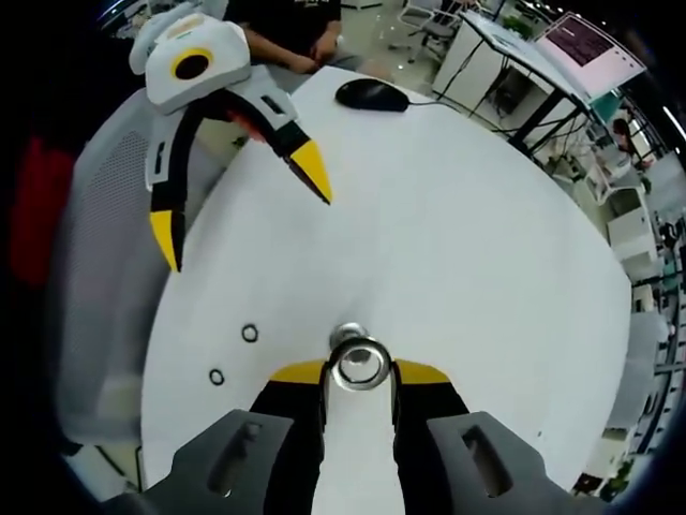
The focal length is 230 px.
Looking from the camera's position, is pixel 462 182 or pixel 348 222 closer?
pixel 348 222

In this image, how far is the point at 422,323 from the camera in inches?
8.59

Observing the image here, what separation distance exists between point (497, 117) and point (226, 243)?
220.8cm

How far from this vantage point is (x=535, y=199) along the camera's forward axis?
28.1 centimetres

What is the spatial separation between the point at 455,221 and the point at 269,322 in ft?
0.762

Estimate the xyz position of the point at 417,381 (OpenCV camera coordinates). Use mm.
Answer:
(27, 48, 81)

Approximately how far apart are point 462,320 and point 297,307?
17.5 cm

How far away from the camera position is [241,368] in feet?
0.623

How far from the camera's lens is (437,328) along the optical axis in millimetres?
218

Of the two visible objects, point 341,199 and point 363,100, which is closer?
point 341,199

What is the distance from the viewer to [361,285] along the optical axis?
0.221 m

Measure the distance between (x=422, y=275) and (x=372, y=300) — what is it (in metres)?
0.060

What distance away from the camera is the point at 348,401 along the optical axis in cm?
19.4

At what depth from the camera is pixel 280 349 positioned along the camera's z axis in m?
0.199

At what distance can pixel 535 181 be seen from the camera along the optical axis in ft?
0.957

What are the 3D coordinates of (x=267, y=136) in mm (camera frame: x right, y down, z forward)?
(-65, -98, 150)

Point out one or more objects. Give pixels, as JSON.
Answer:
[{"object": "large washer", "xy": [359, 366]}]

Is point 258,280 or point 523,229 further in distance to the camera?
point 523,229
